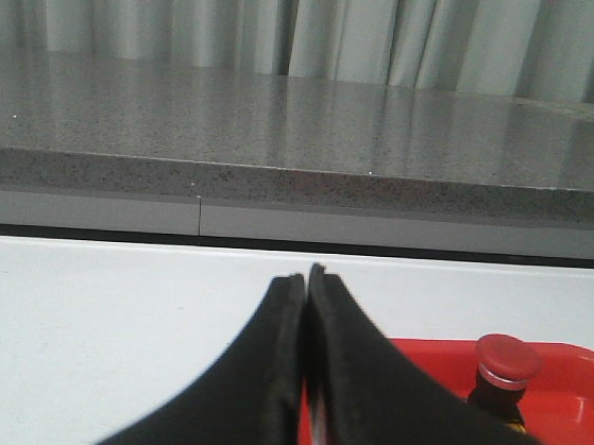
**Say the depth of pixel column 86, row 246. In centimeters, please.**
55.5 cm

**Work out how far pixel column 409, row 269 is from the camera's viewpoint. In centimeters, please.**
57.2 cm

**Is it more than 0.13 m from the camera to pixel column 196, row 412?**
No

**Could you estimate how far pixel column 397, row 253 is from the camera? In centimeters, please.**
60.7 cm

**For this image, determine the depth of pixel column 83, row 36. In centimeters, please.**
103.5 cm

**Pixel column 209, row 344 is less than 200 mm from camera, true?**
No

